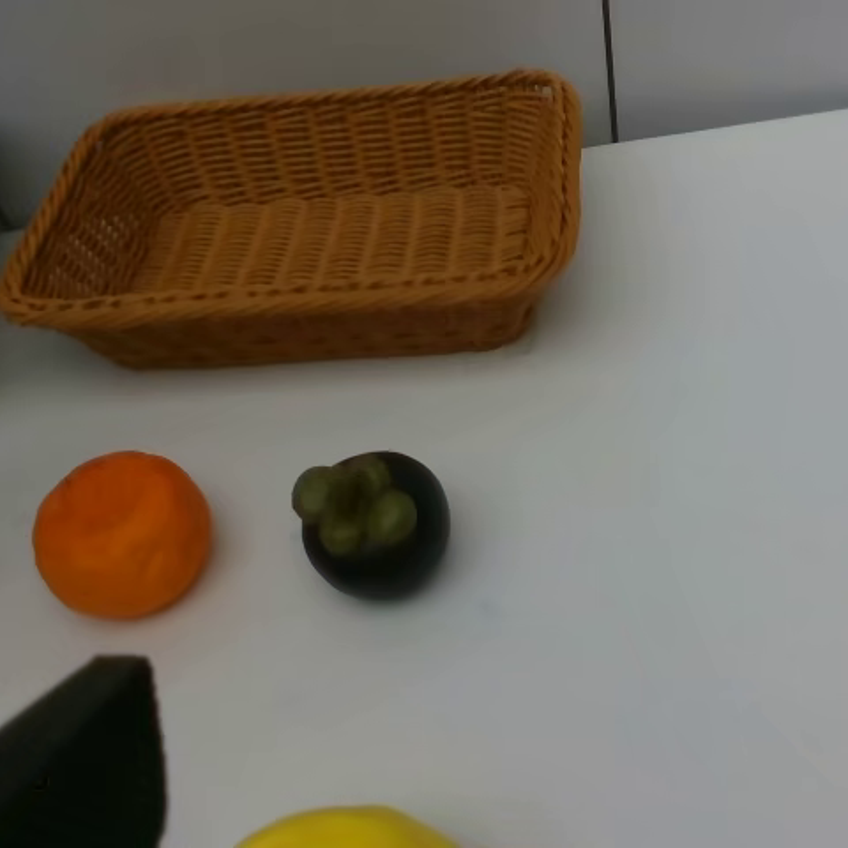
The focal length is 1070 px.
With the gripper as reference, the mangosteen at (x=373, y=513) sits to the left.
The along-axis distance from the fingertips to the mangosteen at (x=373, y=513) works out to 27.9 centimetres.
